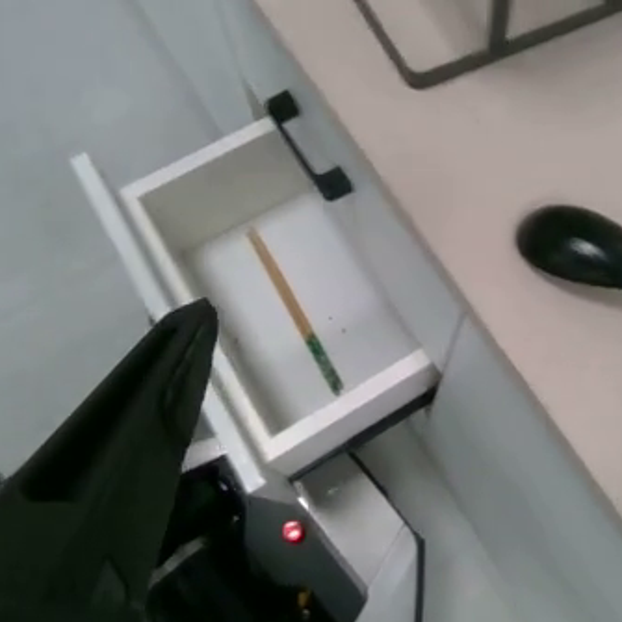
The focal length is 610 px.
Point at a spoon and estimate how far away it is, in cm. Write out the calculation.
Location: (574, 244)
Opposite edges: (602, 286), (621, 228)
Span in pixels = √((621 - 602)² + (286 - 228)²) = 61 px
Physical span ≈ 2.8 cm
Depth = focal length × physical span / span in pixels = 610 × 2.8 / 61 = 28.0 cm
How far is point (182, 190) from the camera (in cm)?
64.8
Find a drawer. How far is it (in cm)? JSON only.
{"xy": [223, 225], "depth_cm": 74.3}
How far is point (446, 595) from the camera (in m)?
0.98
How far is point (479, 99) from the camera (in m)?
0.32
